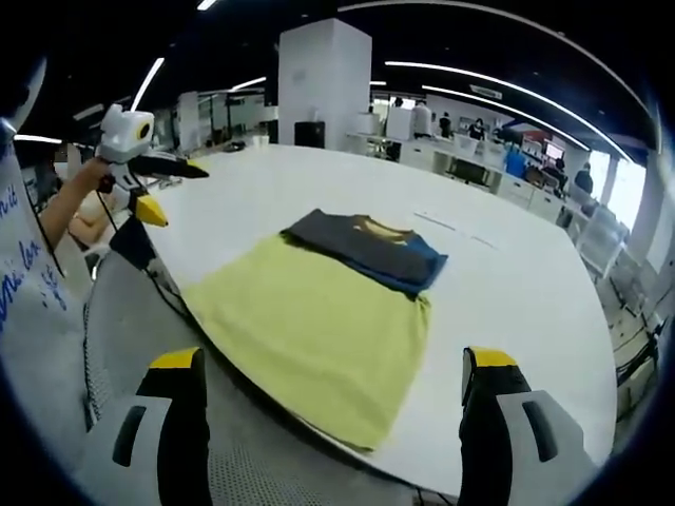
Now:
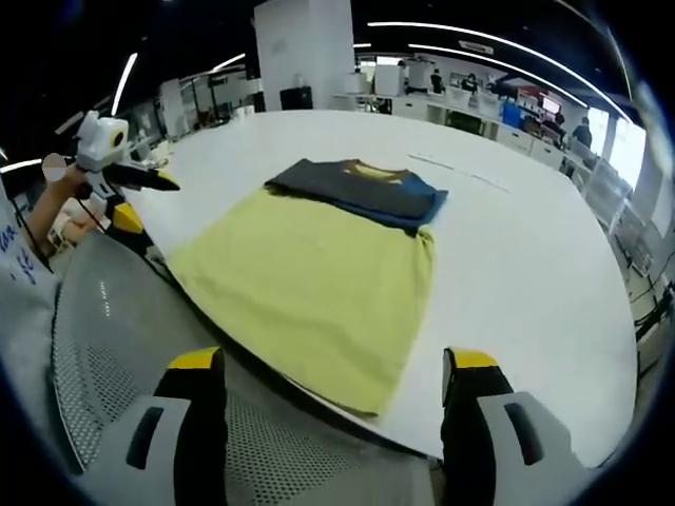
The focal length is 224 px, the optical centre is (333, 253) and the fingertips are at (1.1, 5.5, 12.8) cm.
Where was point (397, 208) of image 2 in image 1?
[400, 271]
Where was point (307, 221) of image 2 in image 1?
[319, 277]
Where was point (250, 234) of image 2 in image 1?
[266, 283]
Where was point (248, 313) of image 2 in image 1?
[264, 359]
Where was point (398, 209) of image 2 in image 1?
[401, 272]
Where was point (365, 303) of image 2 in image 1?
[367, 359]
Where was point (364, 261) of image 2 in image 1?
[368, 322]
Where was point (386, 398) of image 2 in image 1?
[380, 437]
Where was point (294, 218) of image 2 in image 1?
[306, 272]
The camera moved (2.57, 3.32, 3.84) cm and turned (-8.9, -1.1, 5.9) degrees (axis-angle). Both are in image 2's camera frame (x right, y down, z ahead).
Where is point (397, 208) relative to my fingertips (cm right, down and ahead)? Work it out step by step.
Match in image 1: (400, 271)
Lens distortion: too large to triangulate
Depth ≈ 34.6 cm
Right of the camera ≈ 10.3 cm
Down from the camera ≈ -7.3 cm
From the fingertips = (right, down, depth) - fingertips = (10.3, -7.3, 34.6) - (1.1, 5.5, 12.8) = (9.2, -12.8, 21.8) cm
Between the fingers? no
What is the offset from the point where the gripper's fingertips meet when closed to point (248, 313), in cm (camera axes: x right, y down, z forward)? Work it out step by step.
Match in image 1: (264, 359)
Lens distortion: significant, but it mostly cancels in the depth
With the camera's turn undone = (264, 359) rotated by (8.9, 1.1, -5.9) degrees = (281, 324)
Disparity in x = 281 - 248 = 33 px
Pixels from centre = 281 - 333 = -52 px
Depth = (focal length × move right - pixels from centre × move ahead) / disparity = (224 × 2.57 - (-52) × 3.84) / 33 = (575.68 - (-199.68)) / 33 = 775.36 / 33 = 23.5 cm
Right of the camera ≈ -9.7 cm
Down from the camera ≈ 6.8 cm
From the fingertips = (right, down, depth) - fingertips = (-9.7, 6.8, 23.5) - (1.1, 5.5, 12.8) = (-10.8, 1.3, 10.7) cm
Between the fingers? no
